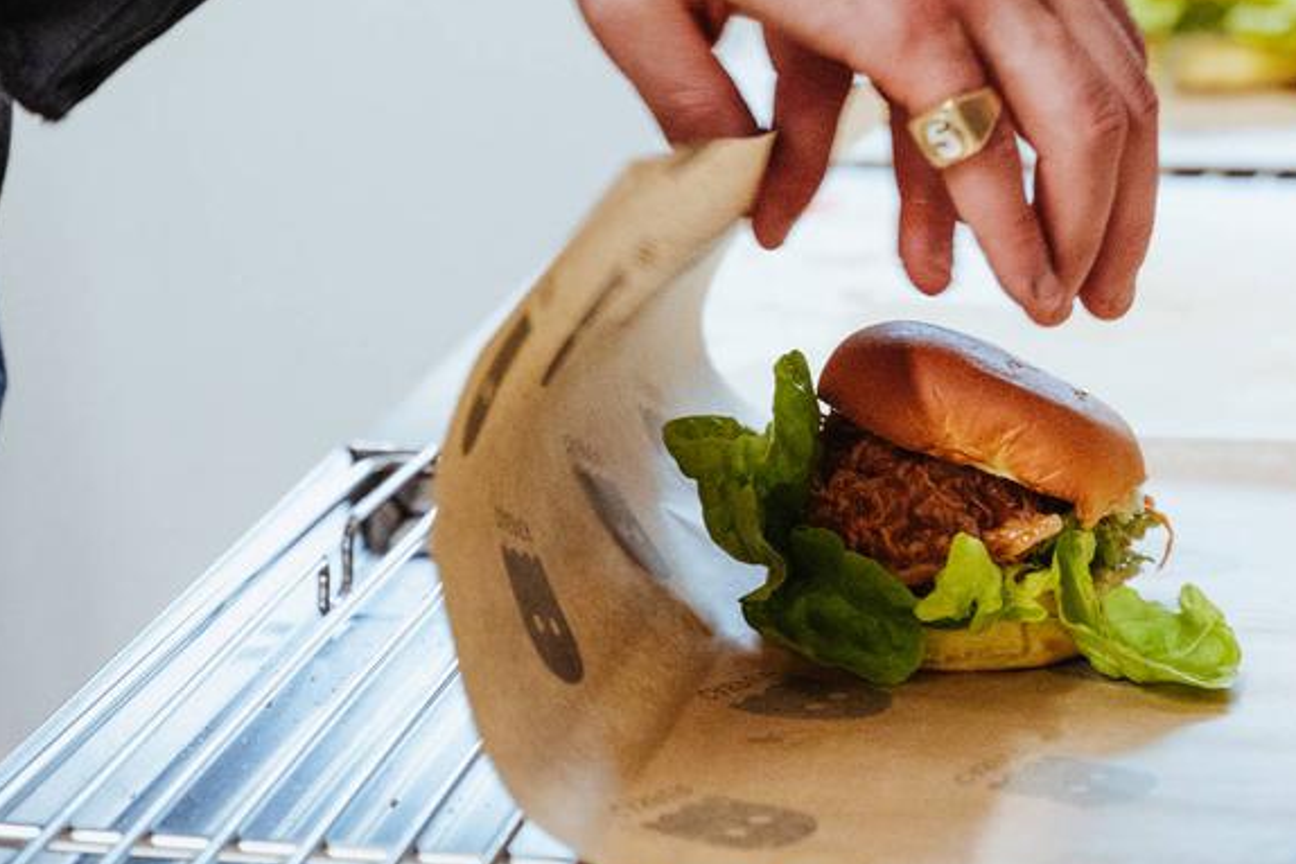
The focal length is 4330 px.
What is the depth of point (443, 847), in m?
1.09
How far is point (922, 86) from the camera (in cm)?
110.4
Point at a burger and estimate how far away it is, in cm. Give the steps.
Location: (944, 517)
Edges: (664, 427), (1220, 612)
Apparent size = √((1220 − 664)² + (612 − 427)²) = 586 px
Actual size ≈ 16.7 cm
Depth = focal length × actual size ÷ apparent size = 4330 × 16.7 ÷ 586 = 123.4 cm
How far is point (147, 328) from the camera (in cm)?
277.0
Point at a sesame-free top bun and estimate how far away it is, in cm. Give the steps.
Location: (985, 413)
Edges: (834, 353), (1145, 477)
Apparent size = √((1145 − 834)² + (477 − 353)²) = 335 px
Actual size ≈ 9.6 cm
Depth = focal length × actual size ÷ apparent size = 4330 × 9.6 ÷ 335 = 124.1 cm
